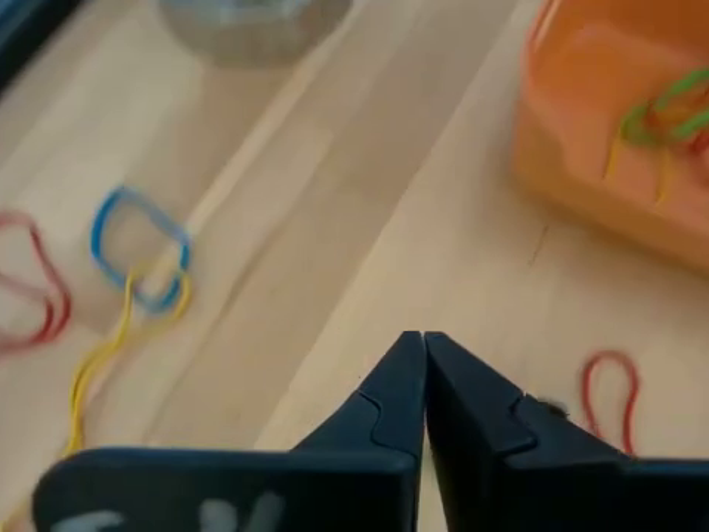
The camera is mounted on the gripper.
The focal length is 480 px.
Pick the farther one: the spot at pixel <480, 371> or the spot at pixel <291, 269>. the spot at pixel <291, 269>
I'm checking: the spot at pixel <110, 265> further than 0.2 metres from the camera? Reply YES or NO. YES
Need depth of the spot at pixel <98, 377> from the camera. 0.235 metres
